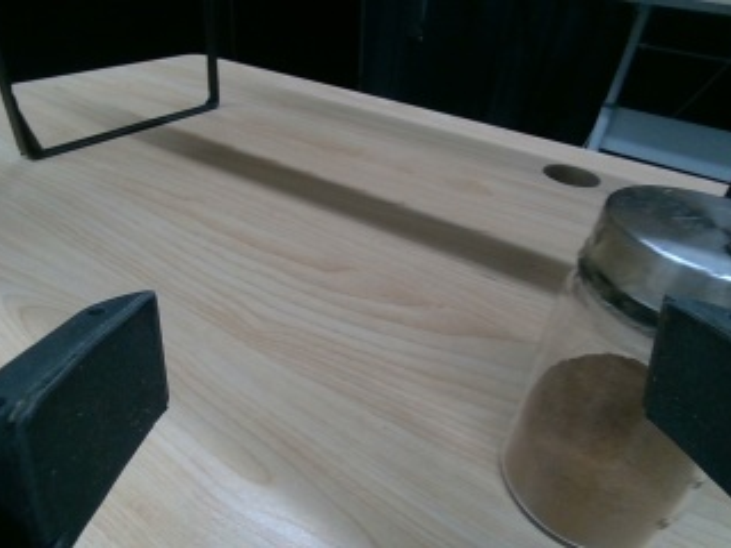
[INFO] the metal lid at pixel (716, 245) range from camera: 11.7 cm
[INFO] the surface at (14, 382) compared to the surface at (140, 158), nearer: The surface at (14, 382)
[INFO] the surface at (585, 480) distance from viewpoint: 15.1 cm
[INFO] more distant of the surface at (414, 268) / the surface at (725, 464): The surface at (414, 268)
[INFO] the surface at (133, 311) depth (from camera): 8.0 cm
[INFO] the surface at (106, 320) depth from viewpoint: 7.5 cm
